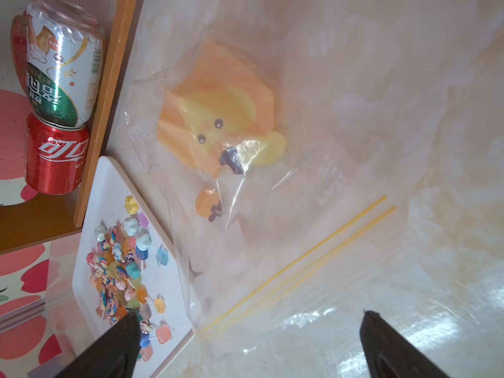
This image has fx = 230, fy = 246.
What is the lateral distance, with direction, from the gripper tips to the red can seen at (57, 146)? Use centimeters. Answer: left 25
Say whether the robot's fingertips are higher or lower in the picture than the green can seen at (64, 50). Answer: Lower
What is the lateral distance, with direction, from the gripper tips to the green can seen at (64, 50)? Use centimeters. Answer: left 19
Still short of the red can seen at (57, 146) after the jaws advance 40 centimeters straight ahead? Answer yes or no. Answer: No
